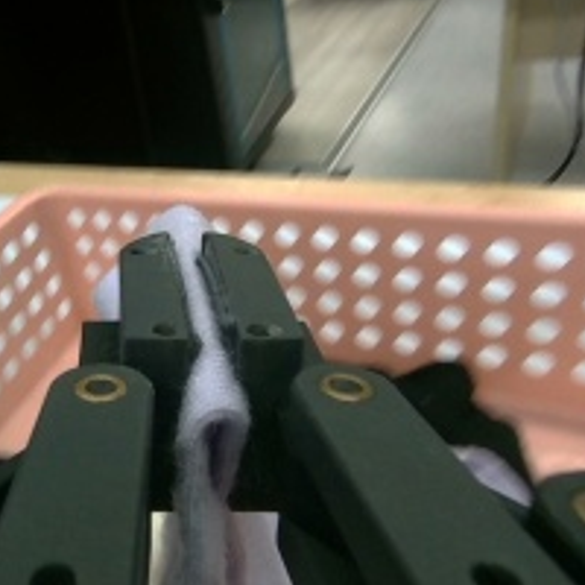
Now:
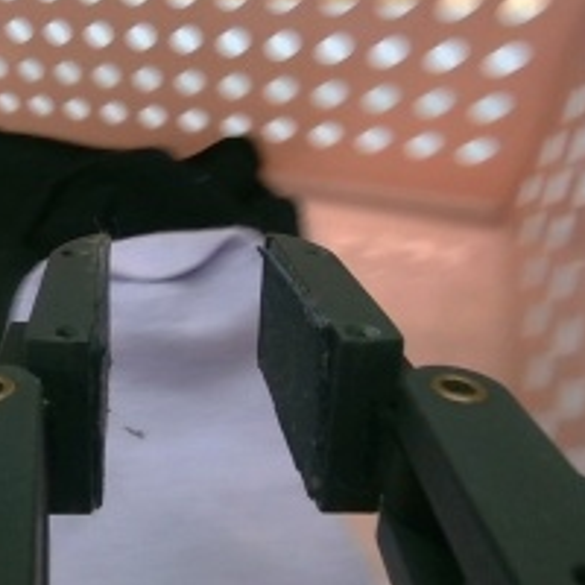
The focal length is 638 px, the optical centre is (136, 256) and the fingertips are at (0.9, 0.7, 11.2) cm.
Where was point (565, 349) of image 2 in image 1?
out of view
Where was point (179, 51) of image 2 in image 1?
[400, 288]
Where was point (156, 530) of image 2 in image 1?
out of view
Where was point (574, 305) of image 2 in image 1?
out of view
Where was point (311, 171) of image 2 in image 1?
[527, 396]
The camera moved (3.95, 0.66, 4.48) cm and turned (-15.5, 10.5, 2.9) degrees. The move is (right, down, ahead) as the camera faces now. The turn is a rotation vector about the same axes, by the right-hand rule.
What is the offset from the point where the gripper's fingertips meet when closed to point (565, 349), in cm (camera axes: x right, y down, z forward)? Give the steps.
In image 1: out of view, so can't triangulate
Depth ≈ 13.9 cm
Right of the camera ≈ 9.5 cm
Down from the camera ≈ 2.0 cm
From the fingertips = (right, down, depth) − fingertips = (9.5, 2.0, 13.9) − (0.9, 0.7, 11.2) = (8.6, 1.3, 2.7) cm
Between the fingers? no
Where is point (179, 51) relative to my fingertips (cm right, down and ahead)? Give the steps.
In image 1: (400, 288)
Lens distortion: small
With the camera's turn undone = (400, 288) rotated by (15.5, -10.5, -2.9) degrees = (273, 106)
Disparity in x = 273 − 179 = 94 px
Pixels from centre = 273 − 136 = 137 px
Depth = (focal length × move right − pixels from centre × move ahead) ÷ disparity = (638 × 3.95 − 137 × 4.48) ÷ 94 = (2520.1 − 613.76) ÷ 94 = 1906.34 ÷ 94 = 20.3 cm
Right of the camera = (x − centre x) × depth ÷ focal length = (179 − 136) × 20.3 ÷ 638 = 1.4 cm
Down from the camera = (y − centre y) × depth ÷ focal length = (51 − 256) × 20.3 ÷ 638 = -6.5 cm
From the fingertips = (right, down, depth) − fingertips = (1.4, -6.5, 20.3) − (0.9, 0.7, 11.2) = (0.5, -7.2, 9.1) cm
Between the fingers? no
